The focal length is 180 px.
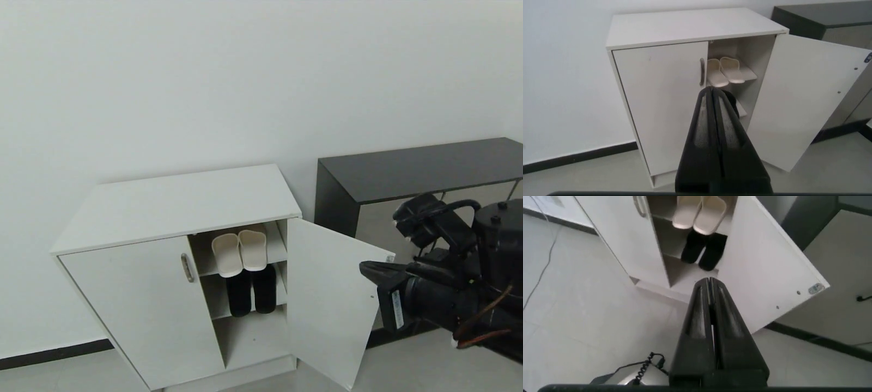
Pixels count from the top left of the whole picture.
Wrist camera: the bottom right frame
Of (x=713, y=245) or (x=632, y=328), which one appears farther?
(x=632, y=328)

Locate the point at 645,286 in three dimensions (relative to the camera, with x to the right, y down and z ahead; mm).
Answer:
(-327, -49, 1152)

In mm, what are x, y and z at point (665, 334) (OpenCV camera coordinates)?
(-181, 242, 1045)

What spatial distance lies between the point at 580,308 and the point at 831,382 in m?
1.55

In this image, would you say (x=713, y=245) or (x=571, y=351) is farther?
(x=571, y=351)

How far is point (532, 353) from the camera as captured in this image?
105.3 centimetres

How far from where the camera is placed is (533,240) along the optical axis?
1.31 m

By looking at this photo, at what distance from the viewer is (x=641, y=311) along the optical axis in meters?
1.10

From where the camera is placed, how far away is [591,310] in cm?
111.6

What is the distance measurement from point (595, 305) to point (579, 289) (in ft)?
0.59

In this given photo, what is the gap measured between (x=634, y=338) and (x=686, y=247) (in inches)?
24.89

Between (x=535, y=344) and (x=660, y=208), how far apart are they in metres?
1.13

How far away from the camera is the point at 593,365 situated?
1.03 m

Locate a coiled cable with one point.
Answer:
(645, 367)

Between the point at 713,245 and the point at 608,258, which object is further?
the point at 608,258

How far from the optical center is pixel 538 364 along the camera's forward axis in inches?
40.57

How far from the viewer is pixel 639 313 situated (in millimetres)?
1099

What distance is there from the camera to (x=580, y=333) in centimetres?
108.4

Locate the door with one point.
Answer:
[769, 277]
